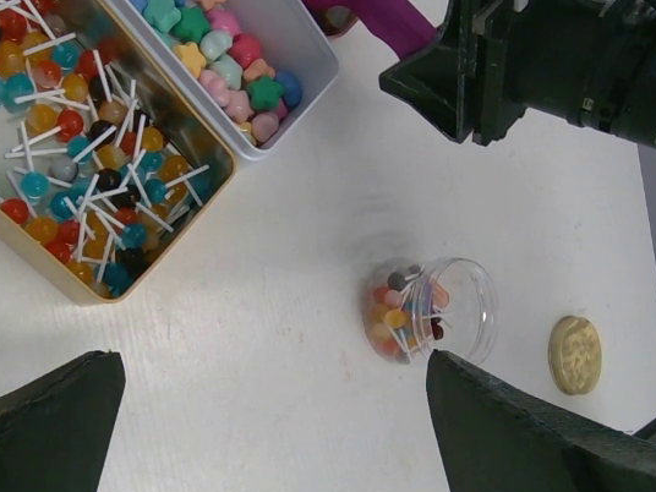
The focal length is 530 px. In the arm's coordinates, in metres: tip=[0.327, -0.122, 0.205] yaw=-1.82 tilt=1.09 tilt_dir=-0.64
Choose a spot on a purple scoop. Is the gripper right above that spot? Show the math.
Purple scoop: pixel (408, 36)
Going straight down, the gripper lands at: (83, 352)
Offset right in the picture ~ 0.169 m
Offset up in the picture ~ 0.201 m
Picture right, in the arm's axes = (cos(yaw), sin(yaw)) = (cos(-1.82), sin(-1.82)) = (-0.247, -0.969)
Picture up, in the arm's axes = (-sin(yaw), cos(yaw)) = (0.969, -0.247)
Move = offset right * picture right + offset up * picture up = 0.169 * (-0.247, -0.969) + 0.201 * (0.969, -0.247) = (0.153, -0.213) m
New position = tip + move = (0.327, -0.122) + (0.153, -0.213) = (0.480, -0.335) m
Distance to move = sqrt(0.153**2 + (-0.213)**2) = 0.262 m
Lined up (within 0.02 m)? 0.262 >= 0.02, so no
